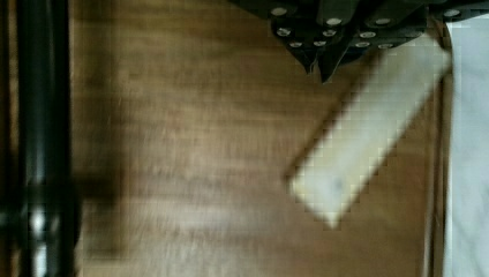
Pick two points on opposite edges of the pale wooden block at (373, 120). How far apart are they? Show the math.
True span ≈ 12.4 cm
Opposite edges: (309, 208), (433, 40)
Apparent span = √((433 - 309)² + (208 - 40)²) = 209 px
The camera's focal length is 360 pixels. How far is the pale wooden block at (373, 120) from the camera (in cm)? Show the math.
Distance = focal length × true span / apparent span = 360 × 12.4 / 209 = 21.4 cm
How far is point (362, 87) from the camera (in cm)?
20.9
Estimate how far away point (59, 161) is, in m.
0.158
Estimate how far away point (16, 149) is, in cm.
22.2
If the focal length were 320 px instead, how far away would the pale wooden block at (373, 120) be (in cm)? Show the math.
Distance = focal length × true span / apparent span = 320 × 12.4 / 209 = 19.0 cm
